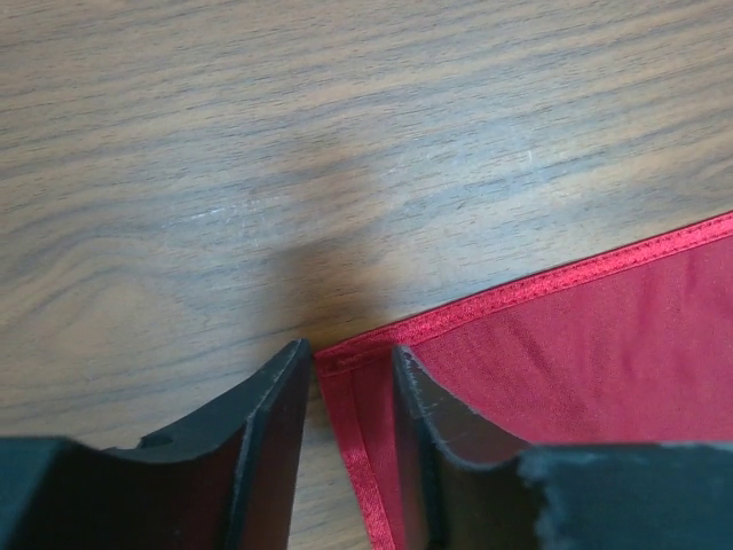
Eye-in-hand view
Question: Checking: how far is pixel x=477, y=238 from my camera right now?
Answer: ~0.150 m

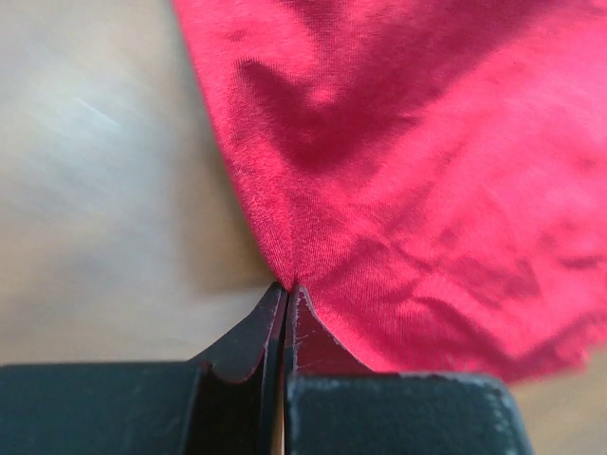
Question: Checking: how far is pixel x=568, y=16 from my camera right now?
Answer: ~0.135 m

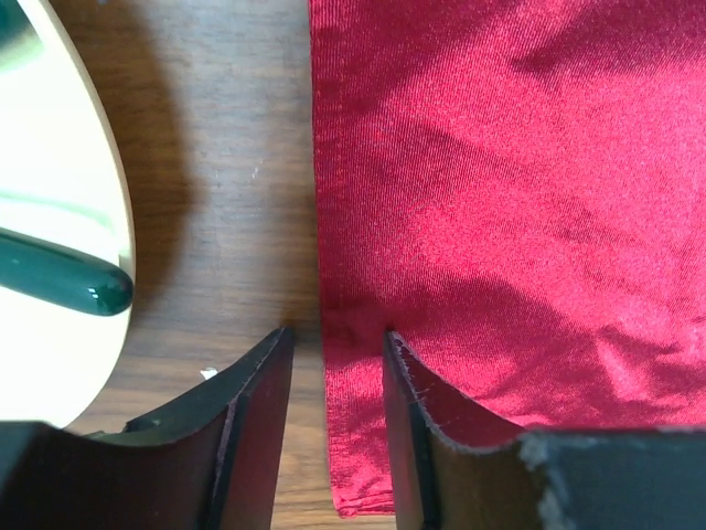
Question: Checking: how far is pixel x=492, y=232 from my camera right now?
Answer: ~0.134 m

